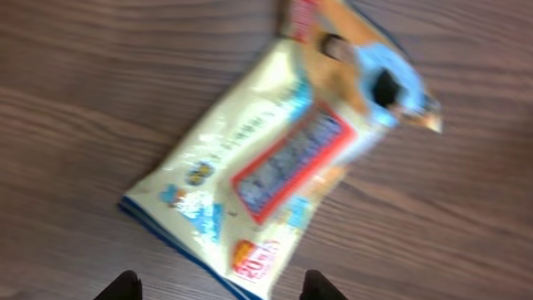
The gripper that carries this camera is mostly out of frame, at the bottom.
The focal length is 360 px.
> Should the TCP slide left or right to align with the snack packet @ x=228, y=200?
right
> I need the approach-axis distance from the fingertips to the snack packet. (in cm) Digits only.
14.1
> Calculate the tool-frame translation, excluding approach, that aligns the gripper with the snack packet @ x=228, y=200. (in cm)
right 1.1, then down 6.0
